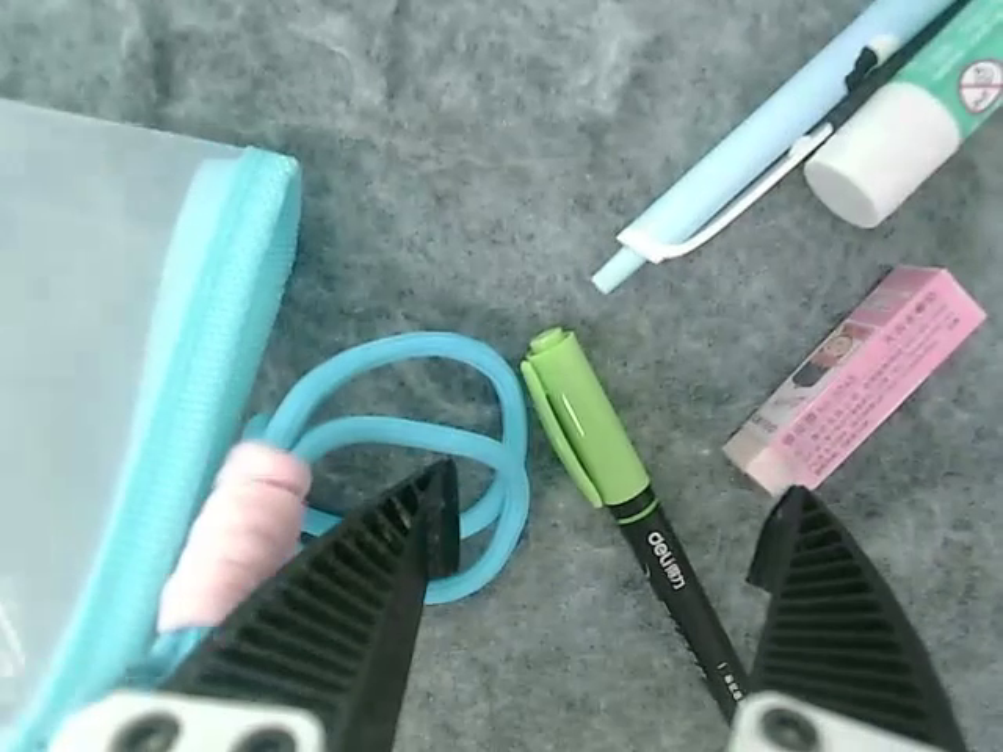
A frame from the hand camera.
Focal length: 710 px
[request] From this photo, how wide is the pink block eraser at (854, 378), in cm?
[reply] 2.0 centimetres.
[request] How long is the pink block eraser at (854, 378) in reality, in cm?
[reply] 5.7 centimetres.
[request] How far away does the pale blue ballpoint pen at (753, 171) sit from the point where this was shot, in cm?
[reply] 14.6 centimetres.
